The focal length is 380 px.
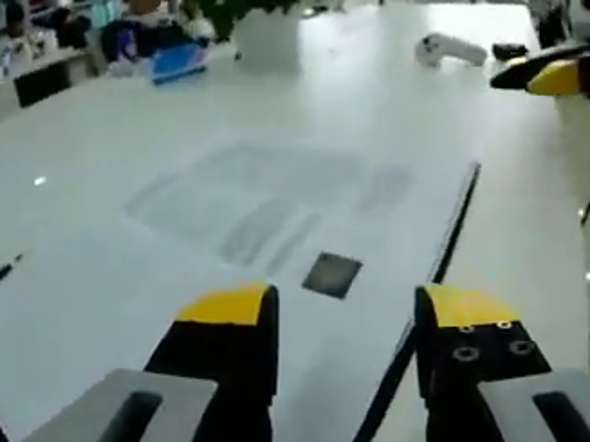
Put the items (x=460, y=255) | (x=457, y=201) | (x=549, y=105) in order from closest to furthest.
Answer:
(x=460, y=255) < (x=457, y=201) < (x=549, y=105)

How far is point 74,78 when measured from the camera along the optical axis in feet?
9.321

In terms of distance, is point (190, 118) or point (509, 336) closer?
point (509, 336)

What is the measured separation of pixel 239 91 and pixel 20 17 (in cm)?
455.5

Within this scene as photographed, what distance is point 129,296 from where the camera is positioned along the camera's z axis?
24.6cm

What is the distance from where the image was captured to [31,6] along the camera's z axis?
3444 millimetres

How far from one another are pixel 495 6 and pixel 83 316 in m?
1.808

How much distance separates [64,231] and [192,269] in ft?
0.536

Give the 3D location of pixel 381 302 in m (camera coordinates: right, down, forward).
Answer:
(0.048, 0.048, 0.212)

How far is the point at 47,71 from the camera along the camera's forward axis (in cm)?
259.6

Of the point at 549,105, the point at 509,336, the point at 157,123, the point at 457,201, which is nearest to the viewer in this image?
the point at 509,336

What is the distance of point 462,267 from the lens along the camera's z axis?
8.89 inches

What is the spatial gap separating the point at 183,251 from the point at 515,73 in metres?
0.313

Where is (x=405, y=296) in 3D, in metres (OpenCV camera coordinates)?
(0.061, 0.045, 0.211)

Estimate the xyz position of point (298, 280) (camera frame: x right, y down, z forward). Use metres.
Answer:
(0.002, 0.038, 0.239)

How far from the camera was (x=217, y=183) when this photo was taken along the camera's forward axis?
359mm

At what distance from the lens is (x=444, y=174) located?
0.306 metres

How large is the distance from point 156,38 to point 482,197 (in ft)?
5.201

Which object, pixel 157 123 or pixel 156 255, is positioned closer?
pixel 156 255

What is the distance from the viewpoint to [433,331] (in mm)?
85

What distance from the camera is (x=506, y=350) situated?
0.071 meters

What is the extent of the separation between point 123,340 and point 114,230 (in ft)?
0.435

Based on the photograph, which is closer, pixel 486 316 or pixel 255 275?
pixel 486 316
